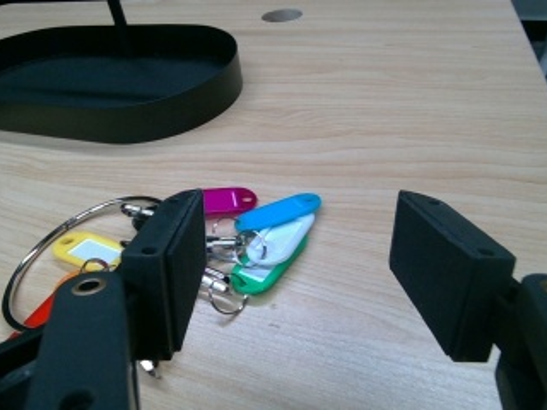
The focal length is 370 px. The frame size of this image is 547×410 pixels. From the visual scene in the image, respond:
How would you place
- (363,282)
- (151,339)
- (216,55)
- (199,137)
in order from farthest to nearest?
(216,55)
(199,137)
(363,282)
(151,339)

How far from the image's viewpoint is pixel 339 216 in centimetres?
19.7

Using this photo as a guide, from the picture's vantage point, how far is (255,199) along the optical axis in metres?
0.208

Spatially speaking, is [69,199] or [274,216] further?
[69,199]

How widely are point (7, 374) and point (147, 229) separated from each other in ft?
0.114

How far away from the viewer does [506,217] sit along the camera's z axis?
185mm

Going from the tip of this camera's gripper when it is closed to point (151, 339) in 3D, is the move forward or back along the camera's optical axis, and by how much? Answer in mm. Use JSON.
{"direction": "back", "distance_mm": 39}

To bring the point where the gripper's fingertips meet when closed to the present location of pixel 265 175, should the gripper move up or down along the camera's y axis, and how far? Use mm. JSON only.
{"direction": "up", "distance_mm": 25}

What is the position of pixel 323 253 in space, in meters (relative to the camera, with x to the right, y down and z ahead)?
(0.024, 0.024, 0.180)

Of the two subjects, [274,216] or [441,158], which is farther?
[441,158]

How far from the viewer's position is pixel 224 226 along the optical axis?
197 millimetres

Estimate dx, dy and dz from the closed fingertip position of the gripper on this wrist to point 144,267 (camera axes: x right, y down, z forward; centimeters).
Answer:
(-3.2, 0.5, -4.2)

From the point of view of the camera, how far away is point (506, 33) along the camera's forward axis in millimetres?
348

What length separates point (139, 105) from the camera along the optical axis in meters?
0.248

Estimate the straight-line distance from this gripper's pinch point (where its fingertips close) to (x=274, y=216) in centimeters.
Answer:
7.9

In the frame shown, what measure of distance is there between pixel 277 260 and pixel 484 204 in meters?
0.115

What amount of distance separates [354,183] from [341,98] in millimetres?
101

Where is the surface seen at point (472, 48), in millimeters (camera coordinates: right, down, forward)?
(177, -139, 329)

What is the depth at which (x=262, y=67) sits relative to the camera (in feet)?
1.126

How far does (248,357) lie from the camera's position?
0.479ft

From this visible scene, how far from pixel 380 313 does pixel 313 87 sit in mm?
205

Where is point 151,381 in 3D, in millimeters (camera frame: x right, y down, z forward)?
(-47, 68, 142)

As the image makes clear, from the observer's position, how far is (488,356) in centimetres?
7.7

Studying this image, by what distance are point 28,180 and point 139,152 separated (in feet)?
0.248

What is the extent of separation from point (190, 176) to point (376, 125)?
0.427ft

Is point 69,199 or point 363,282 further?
point 69,199

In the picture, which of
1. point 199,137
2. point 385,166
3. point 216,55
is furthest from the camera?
point 216,55
